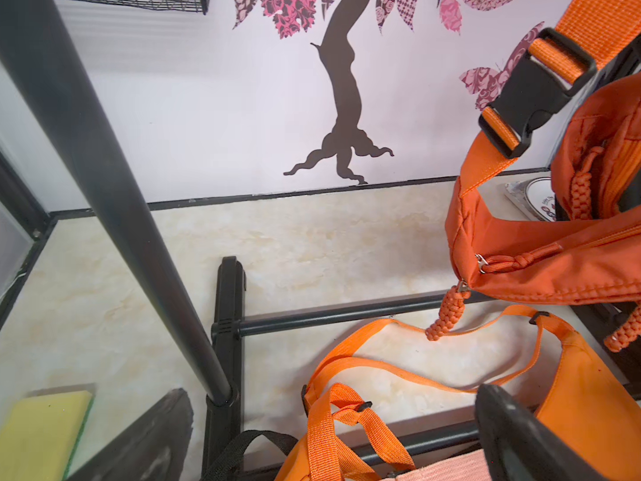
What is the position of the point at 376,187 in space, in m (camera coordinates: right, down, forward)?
(0.135, -0.118, 0.702)

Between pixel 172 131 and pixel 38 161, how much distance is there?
0.715ft

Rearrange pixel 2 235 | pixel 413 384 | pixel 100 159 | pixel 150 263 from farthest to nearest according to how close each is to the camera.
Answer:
pixel 2 235 > pixel 413 384 > pixel 150 263 > pixel 100 159

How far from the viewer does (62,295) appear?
1.478ft

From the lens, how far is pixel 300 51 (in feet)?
1.650

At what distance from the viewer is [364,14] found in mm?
491

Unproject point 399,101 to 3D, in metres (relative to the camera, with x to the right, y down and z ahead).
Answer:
(0.162, -0.266, 0.604)

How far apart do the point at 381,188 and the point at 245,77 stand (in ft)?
1.197

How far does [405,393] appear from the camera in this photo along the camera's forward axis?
381 millimetres

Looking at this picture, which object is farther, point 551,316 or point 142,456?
point 551,316

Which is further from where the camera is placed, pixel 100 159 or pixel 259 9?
pixel 259 9

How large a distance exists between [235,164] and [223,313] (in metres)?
0.308

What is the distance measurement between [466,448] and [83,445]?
0.422m

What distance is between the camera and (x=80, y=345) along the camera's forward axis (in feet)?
1.323

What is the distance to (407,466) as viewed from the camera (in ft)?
0.962

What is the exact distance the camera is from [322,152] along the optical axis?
0.634 metres

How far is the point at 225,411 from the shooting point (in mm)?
325

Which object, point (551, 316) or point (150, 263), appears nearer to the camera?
point (150, 263)

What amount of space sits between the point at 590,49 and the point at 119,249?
277mm

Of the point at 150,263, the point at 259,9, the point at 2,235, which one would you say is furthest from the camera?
the point at 2,235

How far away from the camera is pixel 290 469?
0.261 metres

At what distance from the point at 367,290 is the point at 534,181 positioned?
53.5 centimetres

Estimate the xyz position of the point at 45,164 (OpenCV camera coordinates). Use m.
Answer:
(-0.463, -0.119, 0.517)
